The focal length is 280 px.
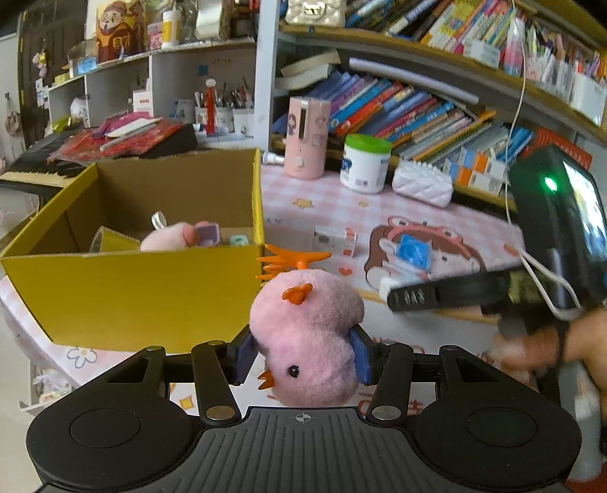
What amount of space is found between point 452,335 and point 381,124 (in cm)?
51.8

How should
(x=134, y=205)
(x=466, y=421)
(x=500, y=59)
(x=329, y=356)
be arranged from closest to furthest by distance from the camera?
(x=466, y=421) < (x=329, y=356) < (x=134, y=205) < (x=500, y=59)

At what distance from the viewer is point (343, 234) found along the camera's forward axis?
1.158ft

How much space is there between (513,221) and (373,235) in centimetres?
42.6

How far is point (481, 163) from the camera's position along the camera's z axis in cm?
52.2

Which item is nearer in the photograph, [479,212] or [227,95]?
[479,212]

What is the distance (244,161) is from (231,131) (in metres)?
0.565

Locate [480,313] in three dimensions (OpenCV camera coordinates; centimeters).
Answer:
(22.0, 6.5, 30.3)

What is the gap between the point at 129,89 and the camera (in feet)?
2.894

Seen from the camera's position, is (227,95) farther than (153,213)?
Yes

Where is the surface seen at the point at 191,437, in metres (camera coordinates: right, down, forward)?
(-0.025, 0.038, 0.049)

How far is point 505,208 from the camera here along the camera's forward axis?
0.548 m

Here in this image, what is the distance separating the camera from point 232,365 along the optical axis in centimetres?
9.8

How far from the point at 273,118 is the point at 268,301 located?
0.596 metres

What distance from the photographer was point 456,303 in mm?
135

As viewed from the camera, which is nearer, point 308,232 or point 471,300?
point 471,300

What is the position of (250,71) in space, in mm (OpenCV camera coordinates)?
(-181, -628, 772)

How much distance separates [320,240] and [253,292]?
0.183m

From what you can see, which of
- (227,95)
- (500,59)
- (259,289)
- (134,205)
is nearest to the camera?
(259,289)

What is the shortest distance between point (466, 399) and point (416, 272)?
1.035 feet

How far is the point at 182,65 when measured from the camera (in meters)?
0.724

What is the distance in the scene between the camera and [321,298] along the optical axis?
0.129 meters

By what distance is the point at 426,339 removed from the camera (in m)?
0.268
